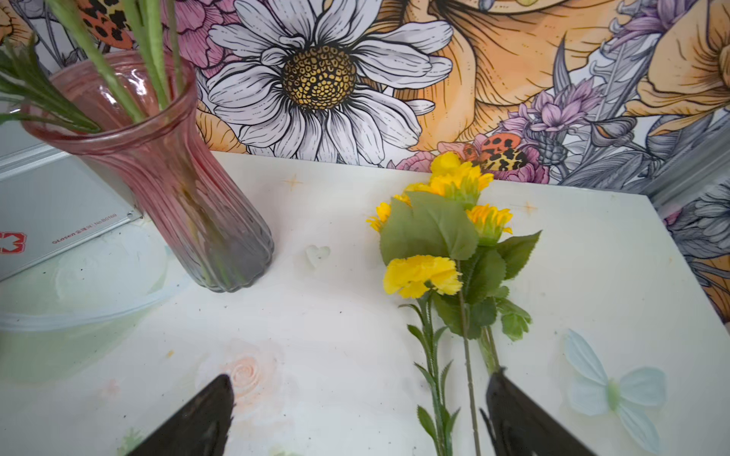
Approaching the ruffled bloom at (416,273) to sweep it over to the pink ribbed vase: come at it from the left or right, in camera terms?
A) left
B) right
B
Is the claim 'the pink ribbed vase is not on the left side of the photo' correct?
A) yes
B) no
B
